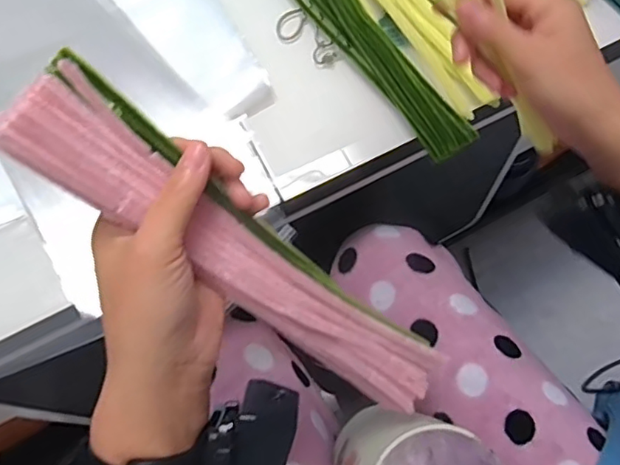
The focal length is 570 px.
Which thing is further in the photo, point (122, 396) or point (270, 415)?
point (270, 415)

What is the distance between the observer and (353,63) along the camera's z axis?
0.501 meters

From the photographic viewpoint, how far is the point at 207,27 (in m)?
0.518

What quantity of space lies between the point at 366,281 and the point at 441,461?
17.4 centimetres

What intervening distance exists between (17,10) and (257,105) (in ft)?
0.790

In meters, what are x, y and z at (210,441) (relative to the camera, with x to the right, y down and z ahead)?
(-0.047, 0.101, 0.300)

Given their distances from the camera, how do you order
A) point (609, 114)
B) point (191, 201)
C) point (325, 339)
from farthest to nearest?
point (325, 339) > point (609, 114) > point (191, 201)

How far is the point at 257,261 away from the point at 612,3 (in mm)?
466

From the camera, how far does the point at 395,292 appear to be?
1.704 ft

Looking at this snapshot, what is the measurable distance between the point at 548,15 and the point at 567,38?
18mm

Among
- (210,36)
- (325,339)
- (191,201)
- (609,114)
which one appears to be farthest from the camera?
(210,36)

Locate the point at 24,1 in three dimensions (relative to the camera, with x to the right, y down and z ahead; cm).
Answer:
(-26.2, -21.6, 52.9)

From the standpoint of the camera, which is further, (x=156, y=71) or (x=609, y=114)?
(x=156, y=71)

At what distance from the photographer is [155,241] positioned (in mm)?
260

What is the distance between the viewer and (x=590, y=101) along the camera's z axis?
294 millimetres

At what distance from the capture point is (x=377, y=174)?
1.544 ft

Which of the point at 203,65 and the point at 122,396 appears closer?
the point at 122,396

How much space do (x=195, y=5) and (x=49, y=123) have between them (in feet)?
1.084

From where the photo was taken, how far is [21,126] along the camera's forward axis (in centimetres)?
23.7

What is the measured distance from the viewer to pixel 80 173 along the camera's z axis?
0.253m

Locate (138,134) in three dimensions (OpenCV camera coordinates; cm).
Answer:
(-8.1, -4.8, 27.4)

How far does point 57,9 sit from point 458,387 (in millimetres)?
494

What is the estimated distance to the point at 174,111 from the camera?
1.580 feet
